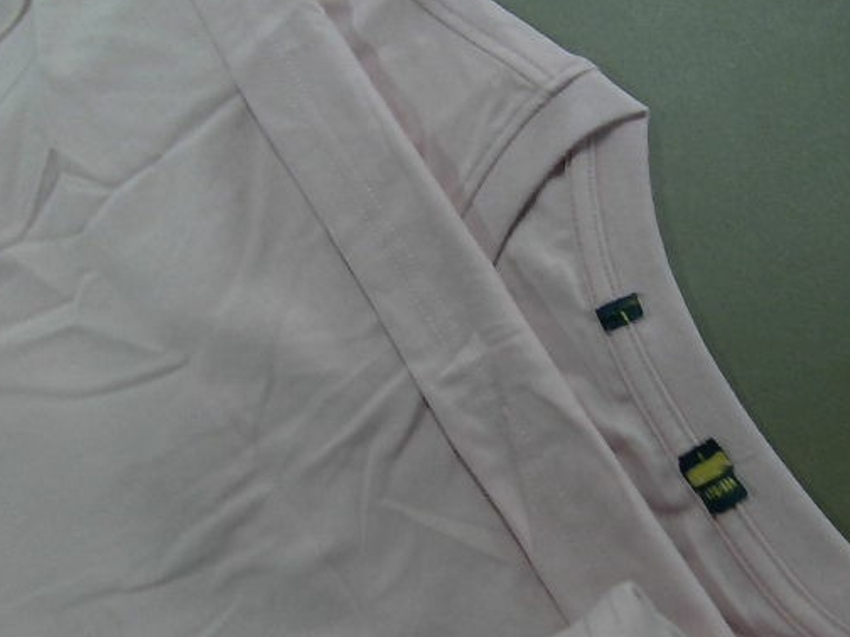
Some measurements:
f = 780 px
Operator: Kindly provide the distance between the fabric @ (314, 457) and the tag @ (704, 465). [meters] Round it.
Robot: Approx. 0.12 meters
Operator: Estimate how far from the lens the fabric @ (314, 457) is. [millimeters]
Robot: Approx. 245 millimeters
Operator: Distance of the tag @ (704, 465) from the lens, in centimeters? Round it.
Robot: Approx. 21 centimeters
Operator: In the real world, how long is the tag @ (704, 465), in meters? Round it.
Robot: Approx. 0.02 meters
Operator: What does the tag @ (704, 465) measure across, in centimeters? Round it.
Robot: Approx. 1 centimeter
